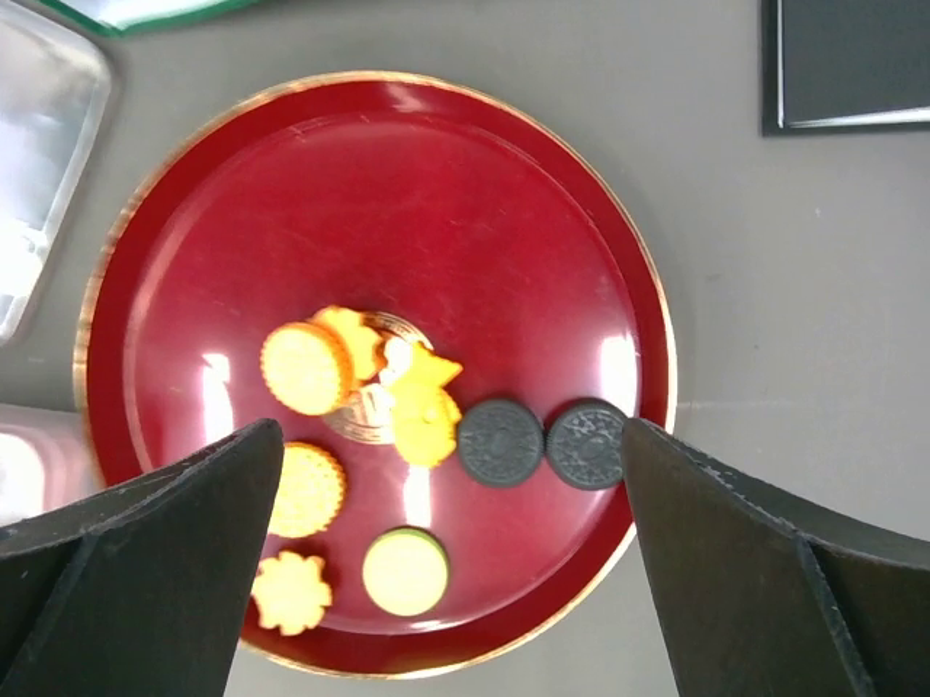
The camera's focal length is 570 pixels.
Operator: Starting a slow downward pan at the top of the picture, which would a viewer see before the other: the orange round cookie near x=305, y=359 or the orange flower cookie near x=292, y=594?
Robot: the orange round cookie
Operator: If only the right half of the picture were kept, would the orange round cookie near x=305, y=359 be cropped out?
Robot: yes
